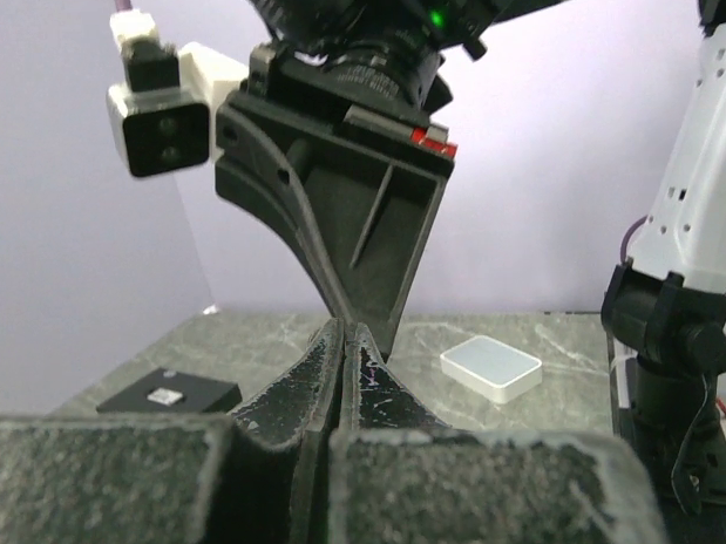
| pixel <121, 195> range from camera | 32.2 inches. |
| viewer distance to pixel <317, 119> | 8.6 inches. |
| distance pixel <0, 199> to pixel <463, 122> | 24.4 inches. |
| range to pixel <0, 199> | 25.7 inches. |
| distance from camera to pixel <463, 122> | 27.6 inches. |
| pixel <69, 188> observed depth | 29.1 inches. |
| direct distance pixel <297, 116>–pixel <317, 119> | 0.3 inches. |
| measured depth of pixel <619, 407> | 19.3 inches. |
